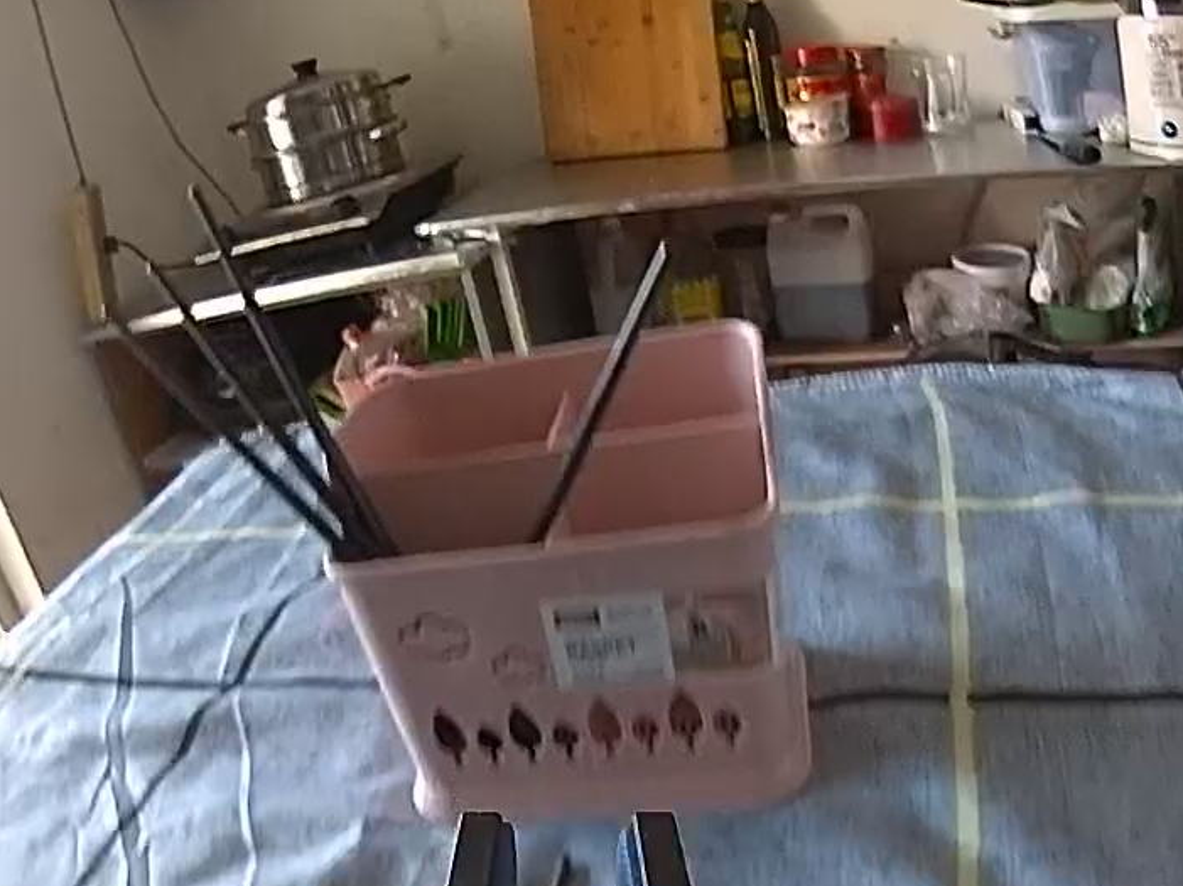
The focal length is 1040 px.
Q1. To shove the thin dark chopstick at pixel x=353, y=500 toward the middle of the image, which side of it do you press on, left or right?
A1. left

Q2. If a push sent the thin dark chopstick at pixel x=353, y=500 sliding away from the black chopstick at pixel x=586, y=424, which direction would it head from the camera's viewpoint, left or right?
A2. left

